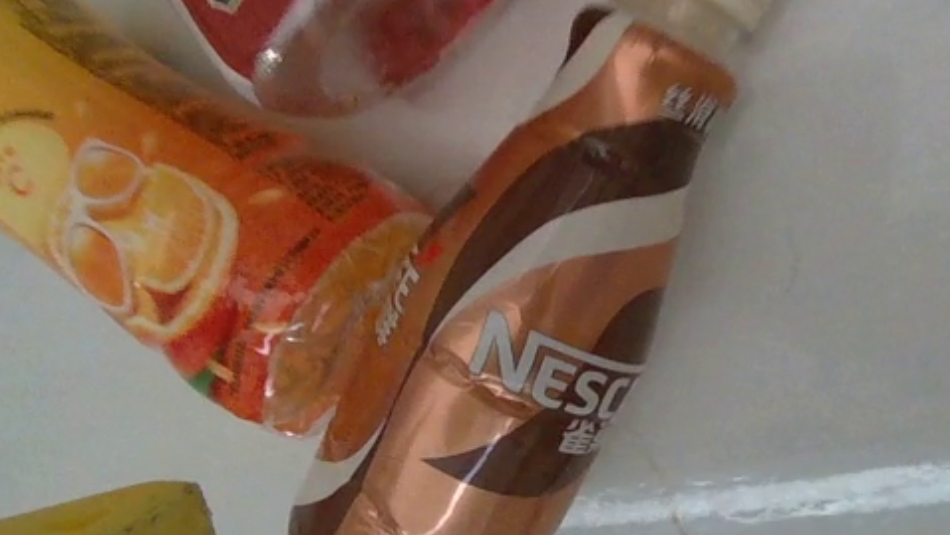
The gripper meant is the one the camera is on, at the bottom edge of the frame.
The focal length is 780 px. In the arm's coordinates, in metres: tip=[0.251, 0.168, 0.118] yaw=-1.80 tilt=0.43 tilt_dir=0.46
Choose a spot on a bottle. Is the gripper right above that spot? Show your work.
Bottle: at (503, 355)
Going straight down, the gripper lands at: (711, 327)
Gap right in the picture ~ -0.031 m
Gap up in the picture ~ 0.006 m (as if seen from straight overhead; perspective puts the point's pixel below the landing spot)
Picture right, in the arm's axes = (cos(yaw), sin(yaw)) = (cos(-1.80), sin(-1.80)) = (-0.227, -0.974)
Picture up, in the arm's axes = (-sin(yaw), cos(yaw)) = (0.974, -0.227)
Move = gap right * picture right + gap up * picture up = -0.031 * (-0.227, -0.974) + 0.006 * (0.974, -0.227) = (0.013, 0.029) m
New position = tip + move = (0.251, 0.168) + (0.013, 0.029) = (0.264, 0.197) m
Distance to move = sqrt(0.013**2 + 0.029**2) = 0.032 m
Lined up (within 0.02 m)? 0.032 >= 0.02, so no
